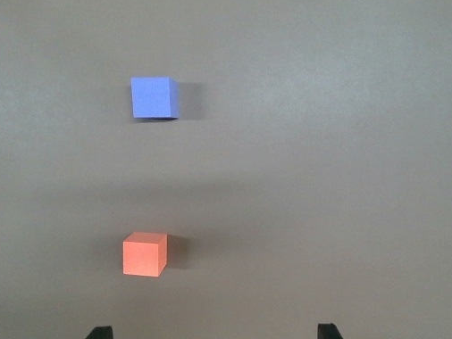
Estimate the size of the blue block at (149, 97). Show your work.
Actual size: about 7.1 cm
Edge pixels: (132, 97), (178, 97)
Size in the image = 178 - 132 = 46 px
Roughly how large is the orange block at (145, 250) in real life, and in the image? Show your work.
Actual size: about 7.8 cm
Edge pixels: (145, 233), (145, 276)
Size in the image = 276 - 233 = 43 px
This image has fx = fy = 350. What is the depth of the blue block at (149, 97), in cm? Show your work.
Depth = focal length * actual size / size in the image = 350 * 7.1 / 46 = 54.0 cm
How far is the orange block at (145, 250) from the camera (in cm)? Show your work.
Depth = focal length * actual size / size in the image = 350 * 7.8 / 43 = 63.5 cm
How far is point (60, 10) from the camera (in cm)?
57.1
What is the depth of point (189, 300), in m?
0.68
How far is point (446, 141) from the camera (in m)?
0.59
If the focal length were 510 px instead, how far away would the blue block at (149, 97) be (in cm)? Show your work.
Depth = focal length * actual size / size in the image = 510 * 7.1 / 46 = 78.7 cm
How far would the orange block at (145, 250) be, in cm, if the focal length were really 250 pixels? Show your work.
Depth = focal length * actual size / size in the image = 250 * 7.8 / 43 = 45.3 cm
